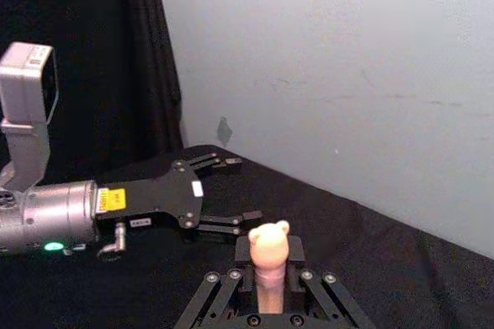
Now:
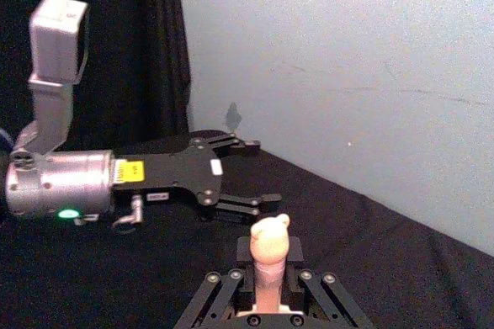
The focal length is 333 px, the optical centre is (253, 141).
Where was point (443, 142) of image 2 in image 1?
[424, 145]
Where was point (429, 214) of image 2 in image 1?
[418, 217]
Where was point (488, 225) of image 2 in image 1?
[475, 223]
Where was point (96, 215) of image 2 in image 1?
[83, 245]
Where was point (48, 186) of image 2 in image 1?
[30, 221]
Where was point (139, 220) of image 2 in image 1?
[122, 247]
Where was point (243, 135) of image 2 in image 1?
[234, 148]
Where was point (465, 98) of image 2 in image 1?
[441, 100]
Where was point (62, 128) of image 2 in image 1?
[39, 165]
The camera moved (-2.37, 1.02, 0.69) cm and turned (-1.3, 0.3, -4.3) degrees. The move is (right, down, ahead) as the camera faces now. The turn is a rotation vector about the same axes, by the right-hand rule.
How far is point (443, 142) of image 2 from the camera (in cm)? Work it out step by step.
Match in image 1: (424, 145)
Lens distortion: small
With the camera's turn undone = (424, 145) rotated by (1.3, -0.3, 4.3) degrees = (421, 150)
Shift in x = 421 - 443 = -22 px
Pixels from centre = 421 - 253 = 168 px
Depth = (focal length · move right - pixels from centre · move ahead) / shift = (333 · (-2.37) - 168 · 0.69) / (-22) = (-789.21 - 115.92) / (-22) = -905.13 / (-22) = 41.1 cm
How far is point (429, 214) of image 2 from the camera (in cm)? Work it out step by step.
Match in image 1: (418, 217)
Lens distortion: small
With the camera's turn undone = (418, 217) rotated by (1.3, -0.3, 4.3) degrees = (409, 221)
Shift in x = 409 - 429 = -20 px
Pixels from centre = 409 - 253 = 156 px
Depth = (focal length · move right - pixels from centre · move ahead) / shift = (333 · (-2.37) - 156 · 0.69) / (-20) = (-789.21 - 107.64) / (-20) = -896.85 / (-20) = 44.8 cm
